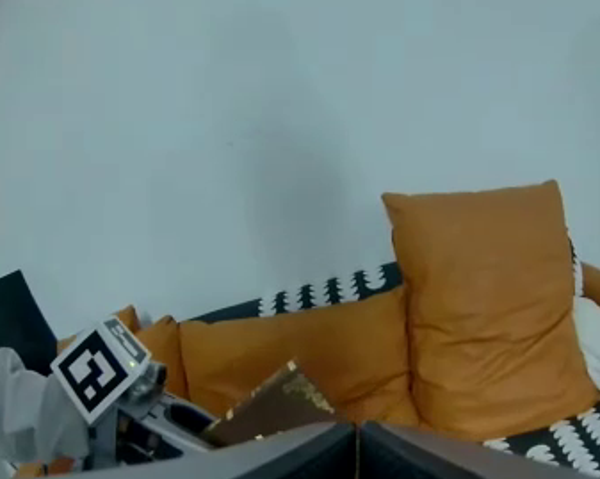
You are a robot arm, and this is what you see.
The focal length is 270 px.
Is it the case that the point at (298, 326) lies farther from the camera than the point at (123, 150)? Answer in JSON.
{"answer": false}

Does the camera see the point at (243, 243) at a greater distance than the point at (298, 360)? Answer in JSON.
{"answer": true}

What's the distance to the spot at (280, 399) from the camera position? Give it in mm. Answer in JSON.
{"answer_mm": 228}

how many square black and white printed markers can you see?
there is one black and white marker.

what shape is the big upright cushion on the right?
roughly rectangular

Please tell me the depth of the point at (581, 312) as seen from the camera. Give it in mm. Answer in JSON.
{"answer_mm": 358}

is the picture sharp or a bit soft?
a bit soft and blurry

